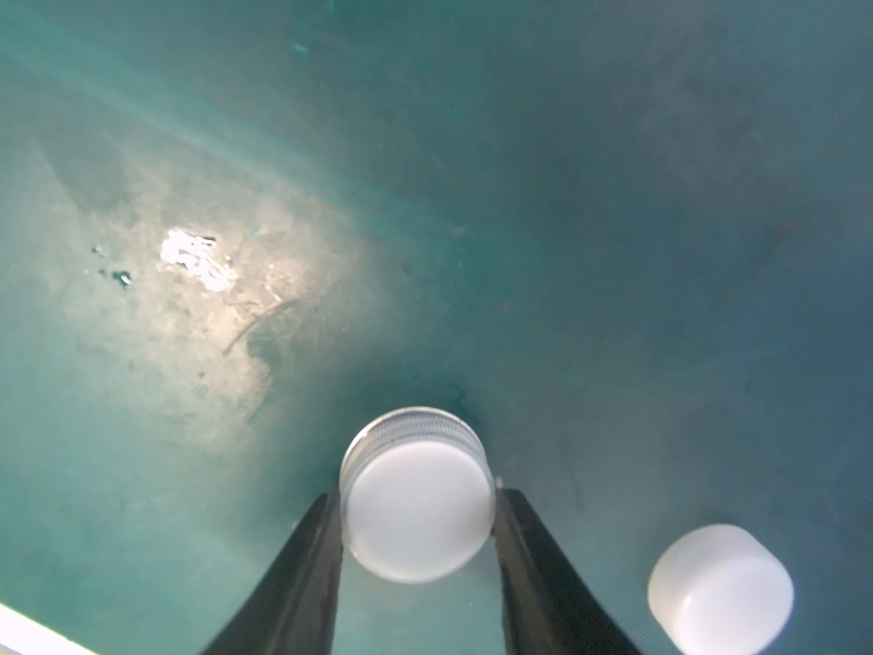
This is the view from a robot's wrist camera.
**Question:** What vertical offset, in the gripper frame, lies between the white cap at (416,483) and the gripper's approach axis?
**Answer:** Up: 1.5 cm.

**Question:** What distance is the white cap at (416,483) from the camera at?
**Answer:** 8.7 cm.

